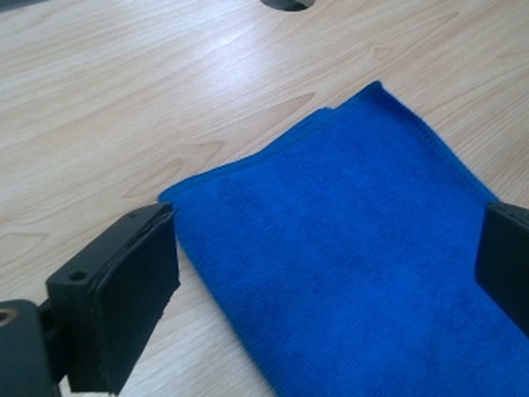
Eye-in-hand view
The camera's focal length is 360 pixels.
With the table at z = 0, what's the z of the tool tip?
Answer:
6.3 cm
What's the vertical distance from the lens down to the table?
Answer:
16.2 cm
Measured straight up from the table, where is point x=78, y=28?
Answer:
0.0 cm
